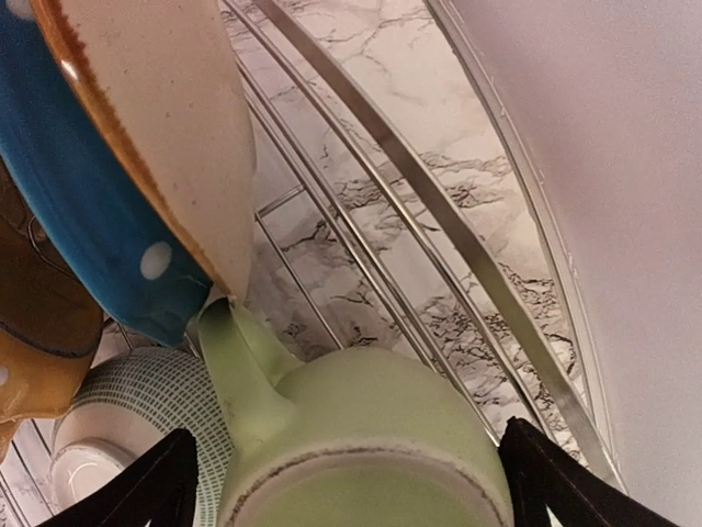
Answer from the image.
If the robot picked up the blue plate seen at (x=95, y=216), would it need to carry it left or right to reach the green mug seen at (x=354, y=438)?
right
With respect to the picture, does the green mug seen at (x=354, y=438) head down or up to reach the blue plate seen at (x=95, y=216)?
up
